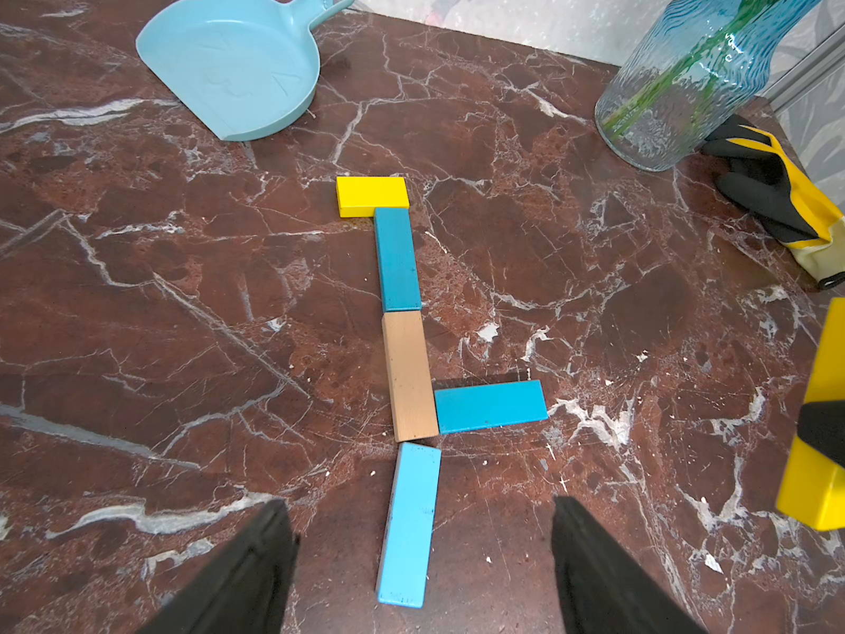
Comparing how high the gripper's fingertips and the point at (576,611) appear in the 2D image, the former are higher.
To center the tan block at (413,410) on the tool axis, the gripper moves 4 mm to the left and 85 mm down.
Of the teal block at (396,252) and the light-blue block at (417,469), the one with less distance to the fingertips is the light-blue block.
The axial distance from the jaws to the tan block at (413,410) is 137 mm.
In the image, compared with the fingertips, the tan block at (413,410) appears higher.
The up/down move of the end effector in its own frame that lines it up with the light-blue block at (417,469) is 110 mm down.
